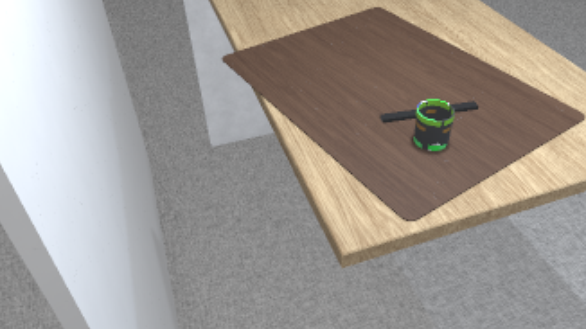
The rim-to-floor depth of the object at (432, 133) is 5.1cm.
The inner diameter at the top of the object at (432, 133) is 5.0cm.
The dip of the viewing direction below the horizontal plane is 41 deg.
